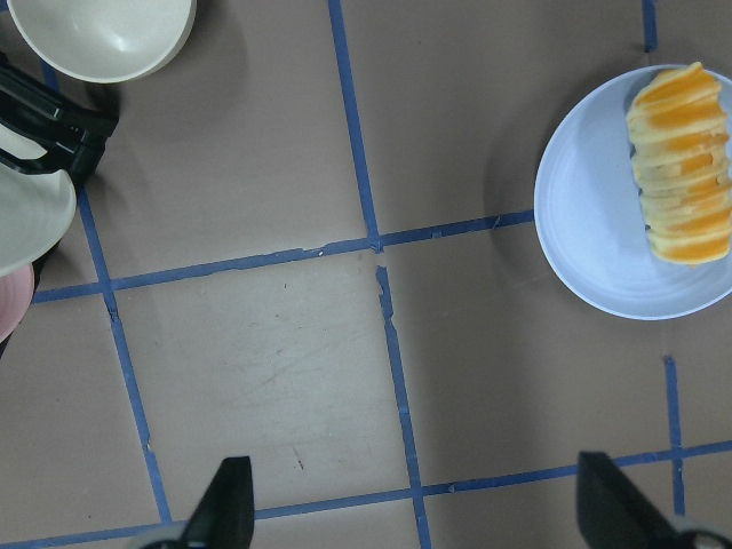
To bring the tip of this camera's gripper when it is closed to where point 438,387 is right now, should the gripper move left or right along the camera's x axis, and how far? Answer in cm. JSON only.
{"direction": "right", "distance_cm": 5.0}

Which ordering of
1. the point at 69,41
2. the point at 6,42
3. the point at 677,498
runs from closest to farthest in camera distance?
1. the point at 69,41
2. the point at 6,42
3. the point at 677,498

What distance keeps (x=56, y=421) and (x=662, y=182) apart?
0.560 meters

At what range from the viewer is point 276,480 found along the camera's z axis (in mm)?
500

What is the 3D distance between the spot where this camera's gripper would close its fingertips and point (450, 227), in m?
0.314

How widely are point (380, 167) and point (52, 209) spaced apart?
262mm

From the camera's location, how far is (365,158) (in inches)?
17.43

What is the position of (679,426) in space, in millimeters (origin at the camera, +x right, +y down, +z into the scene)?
(283, 136, 482)

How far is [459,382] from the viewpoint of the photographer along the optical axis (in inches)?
18.83

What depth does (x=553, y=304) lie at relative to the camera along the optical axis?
0.464 metres

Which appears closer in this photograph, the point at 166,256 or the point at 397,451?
the point at 166,256

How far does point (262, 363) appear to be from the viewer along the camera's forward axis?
18.83 inches

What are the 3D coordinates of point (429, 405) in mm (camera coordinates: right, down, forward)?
(55, 117, 483)

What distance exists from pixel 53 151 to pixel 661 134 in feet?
1.517

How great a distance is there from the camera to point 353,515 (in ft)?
1.656

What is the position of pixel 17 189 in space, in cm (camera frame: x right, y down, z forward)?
(-27.8, -6.9, 41.8)

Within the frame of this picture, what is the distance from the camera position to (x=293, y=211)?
45.2 cm

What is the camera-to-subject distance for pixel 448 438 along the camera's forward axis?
488mm

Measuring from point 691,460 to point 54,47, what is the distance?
637mm

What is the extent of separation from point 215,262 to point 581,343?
0.329 metres

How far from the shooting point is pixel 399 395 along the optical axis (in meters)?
0.481

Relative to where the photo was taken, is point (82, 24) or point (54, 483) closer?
point (82, 24)

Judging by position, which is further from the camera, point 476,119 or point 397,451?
point 397,451

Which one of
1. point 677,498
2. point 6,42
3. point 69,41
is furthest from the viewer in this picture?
point 677,498

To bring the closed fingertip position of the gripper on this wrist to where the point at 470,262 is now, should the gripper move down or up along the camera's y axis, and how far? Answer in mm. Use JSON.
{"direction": "up", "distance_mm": 70}

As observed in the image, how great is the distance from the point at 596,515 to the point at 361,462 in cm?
38.5

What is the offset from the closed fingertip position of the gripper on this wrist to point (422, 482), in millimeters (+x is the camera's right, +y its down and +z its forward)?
(38, 135, 337)
